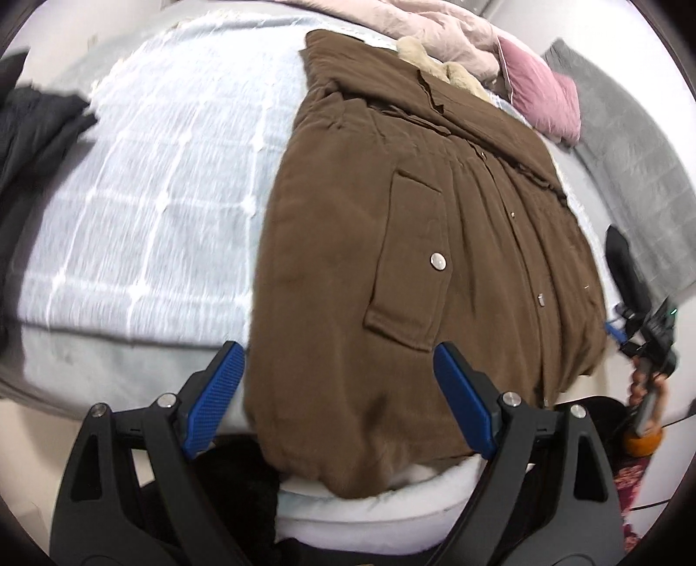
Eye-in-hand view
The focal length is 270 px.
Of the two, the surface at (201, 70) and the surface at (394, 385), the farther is the surface at (201, 70).
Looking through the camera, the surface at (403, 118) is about 28.1 cm away.
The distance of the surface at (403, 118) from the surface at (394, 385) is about 29.6 cm.
